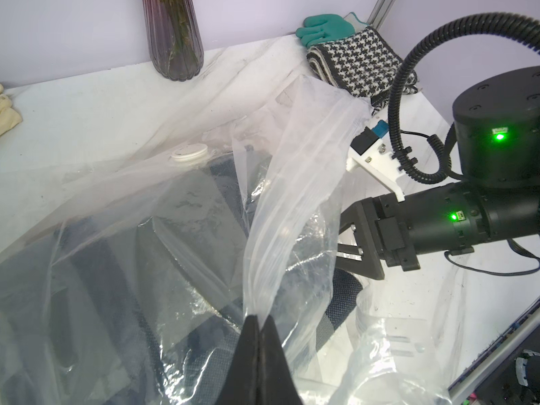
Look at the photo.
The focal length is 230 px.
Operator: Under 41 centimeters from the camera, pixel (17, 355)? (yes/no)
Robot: Yes
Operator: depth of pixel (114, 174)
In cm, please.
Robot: 35.8
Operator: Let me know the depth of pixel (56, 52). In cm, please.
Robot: 38.8
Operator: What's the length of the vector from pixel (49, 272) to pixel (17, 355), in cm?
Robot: 6.8
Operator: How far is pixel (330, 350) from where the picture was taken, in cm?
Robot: 32.7
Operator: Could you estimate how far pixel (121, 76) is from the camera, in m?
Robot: 0.434
